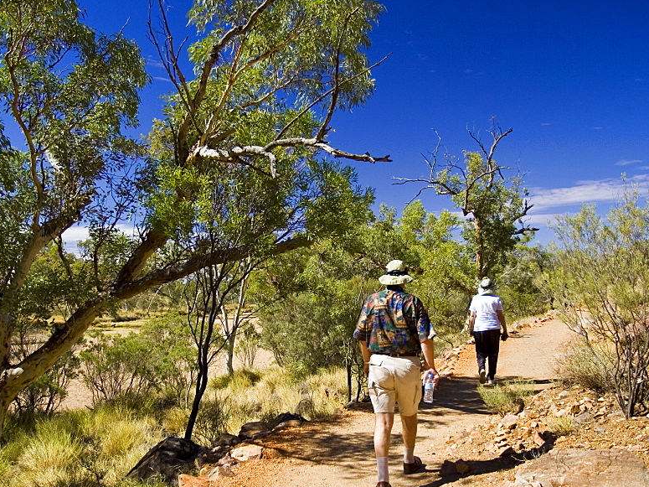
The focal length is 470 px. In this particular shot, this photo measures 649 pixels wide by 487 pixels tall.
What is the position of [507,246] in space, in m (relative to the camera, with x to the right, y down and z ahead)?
(5.87, 0.09, 15.19)

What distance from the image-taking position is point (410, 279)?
13.6 feet

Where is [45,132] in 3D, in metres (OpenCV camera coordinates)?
(-4.62, -1.84, 7.70)

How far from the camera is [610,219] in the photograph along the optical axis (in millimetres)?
5436

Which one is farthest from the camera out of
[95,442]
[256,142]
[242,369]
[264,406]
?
[242,369]

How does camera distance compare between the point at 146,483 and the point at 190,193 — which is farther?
the point at 190,193

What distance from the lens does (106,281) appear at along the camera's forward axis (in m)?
7.68

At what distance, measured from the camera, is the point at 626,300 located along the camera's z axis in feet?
16.3

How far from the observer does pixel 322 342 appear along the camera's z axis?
14357 millimetres

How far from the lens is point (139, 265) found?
778 centimetres

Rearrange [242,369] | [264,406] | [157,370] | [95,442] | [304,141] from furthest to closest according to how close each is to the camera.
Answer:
[242,369]
[157,370]
[264,406]
[95,442]
[304,141]

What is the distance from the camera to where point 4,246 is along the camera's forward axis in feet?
22.0

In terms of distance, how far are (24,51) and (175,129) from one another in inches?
98.2

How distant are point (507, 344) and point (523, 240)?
5665mm

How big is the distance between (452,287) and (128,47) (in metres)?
10.9

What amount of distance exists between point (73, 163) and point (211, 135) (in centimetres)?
242

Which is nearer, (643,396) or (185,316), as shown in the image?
(643,396)

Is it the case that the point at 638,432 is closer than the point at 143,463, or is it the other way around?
the point at 638,432

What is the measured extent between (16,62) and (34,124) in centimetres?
104

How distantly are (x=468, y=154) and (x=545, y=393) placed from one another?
10.8m

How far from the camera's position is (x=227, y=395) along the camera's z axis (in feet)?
44.3

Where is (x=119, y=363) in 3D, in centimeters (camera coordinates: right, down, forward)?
(-585, 342, 1318)

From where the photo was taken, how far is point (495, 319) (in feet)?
22.7
